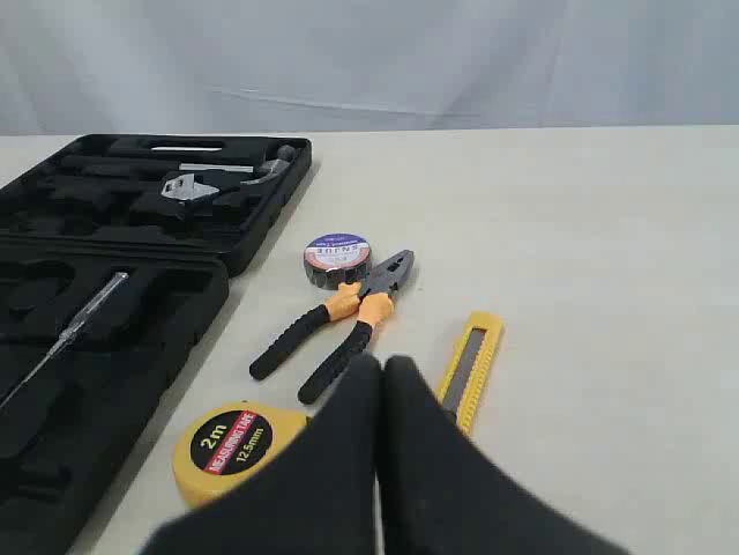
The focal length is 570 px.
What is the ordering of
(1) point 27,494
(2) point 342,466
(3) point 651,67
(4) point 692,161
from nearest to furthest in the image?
(2) point 342,466
(1) point 27,494
(4) point 692,161
(3) point 651,67

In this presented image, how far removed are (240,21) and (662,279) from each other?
0.814 m

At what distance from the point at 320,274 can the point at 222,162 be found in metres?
0.202

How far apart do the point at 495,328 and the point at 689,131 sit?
1.321ft

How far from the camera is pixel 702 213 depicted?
1.569 feet

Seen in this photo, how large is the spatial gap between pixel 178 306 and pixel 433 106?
2.566 feet

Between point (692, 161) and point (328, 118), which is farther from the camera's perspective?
point (328, 118)

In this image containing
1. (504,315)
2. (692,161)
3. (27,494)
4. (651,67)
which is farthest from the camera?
(651,67)

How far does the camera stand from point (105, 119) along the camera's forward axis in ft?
3.395

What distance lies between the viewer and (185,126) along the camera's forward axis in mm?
1066

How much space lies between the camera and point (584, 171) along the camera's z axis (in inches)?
21.90

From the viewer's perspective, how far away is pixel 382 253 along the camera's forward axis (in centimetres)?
45.9

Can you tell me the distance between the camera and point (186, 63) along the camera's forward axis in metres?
1.006

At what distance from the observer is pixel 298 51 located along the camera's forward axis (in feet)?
3.303

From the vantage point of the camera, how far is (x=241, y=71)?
1022 millimetres

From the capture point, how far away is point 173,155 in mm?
570

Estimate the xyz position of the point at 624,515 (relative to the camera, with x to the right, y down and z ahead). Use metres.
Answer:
(0.119, 0.121, 0.268)

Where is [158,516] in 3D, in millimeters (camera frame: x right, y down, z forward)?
(-104, 131, 287)

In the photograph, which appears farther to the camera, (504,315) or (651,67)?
(651,67)

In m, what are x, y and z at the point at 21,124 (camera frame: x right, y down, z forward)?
(-0.617, -0.231, 1.023)

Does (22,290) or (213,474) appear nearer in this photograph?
(213,474)

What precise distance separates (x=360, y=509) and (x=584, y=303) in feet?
1.186

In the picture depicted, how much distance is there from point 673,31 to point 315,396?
0.906 m
